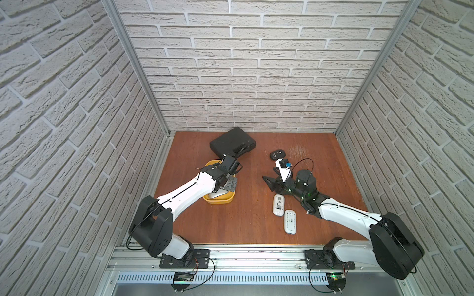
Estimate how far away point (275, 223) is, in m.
0.856
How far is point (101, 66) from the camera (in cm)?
67.8
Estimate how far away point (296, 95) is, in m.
1.052
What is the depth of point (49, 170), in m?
0.501
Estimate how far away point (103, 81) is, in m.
0.692
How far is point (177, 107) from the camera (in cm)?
111.5
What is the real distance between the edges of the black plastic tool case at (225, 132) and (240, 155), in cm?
20.2
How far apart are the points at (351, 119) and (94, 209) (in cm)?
137.1
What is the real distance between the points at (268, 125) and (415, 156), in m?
0.749
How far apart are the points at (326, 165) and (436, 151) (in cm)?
48.9
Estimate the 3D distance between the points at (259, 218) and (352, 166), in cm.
68.4
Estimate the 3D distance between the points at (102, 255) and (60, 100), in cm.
59.6
